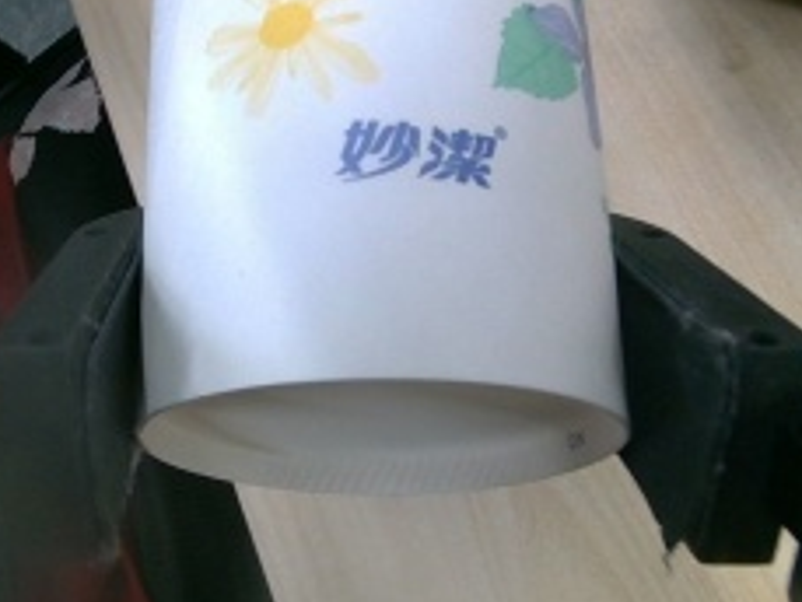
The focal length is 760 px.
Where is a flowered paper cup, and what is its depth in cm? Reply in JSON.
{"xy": [383, 295], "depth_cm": 6.1}
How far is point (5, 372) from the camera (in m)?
0.061
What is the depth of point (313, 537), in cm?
18.9
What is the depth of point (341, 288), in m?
0.061
